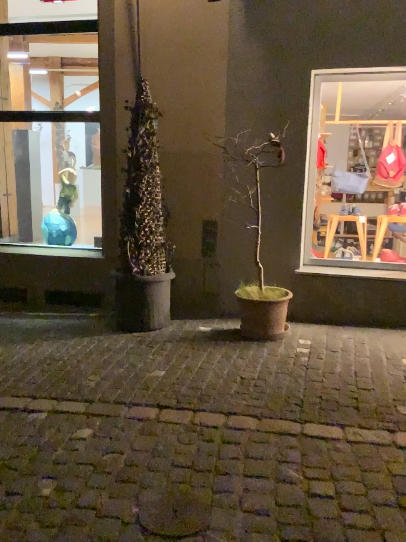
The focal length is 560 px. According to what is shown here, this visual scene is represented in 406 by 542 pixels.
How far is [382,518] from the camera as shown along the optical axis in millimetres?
2419

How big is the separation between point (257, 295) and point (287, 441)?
170 cm

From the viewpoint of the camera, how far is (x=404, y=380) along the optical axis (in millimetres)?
3833

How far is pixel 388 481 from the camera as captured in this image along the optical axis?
2.71m

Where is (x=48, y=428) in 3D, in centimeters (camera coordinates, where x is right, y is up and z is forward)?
(-90, -92, 326)

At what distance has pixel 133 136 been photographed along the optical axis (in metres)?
4.88

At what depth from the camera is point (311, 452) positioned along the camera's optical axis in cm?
298

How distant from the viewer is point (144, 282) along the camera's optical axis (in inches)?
193

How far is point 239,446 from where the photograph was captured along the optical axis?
303cm

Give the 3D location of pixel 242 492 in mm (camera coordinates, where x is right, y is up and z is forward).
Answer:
(180, -1016, 2599)

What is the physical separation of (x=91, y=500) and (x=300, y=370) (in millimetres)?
1974

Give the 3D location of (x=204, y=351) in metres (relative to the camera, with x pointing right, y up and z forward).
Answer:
(0.02, -0.63, 4.45)

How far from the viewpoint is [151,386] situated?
3.85m

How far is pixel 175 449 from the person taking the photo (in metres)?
3.01

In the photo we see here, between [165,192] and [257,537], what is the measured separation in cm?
328
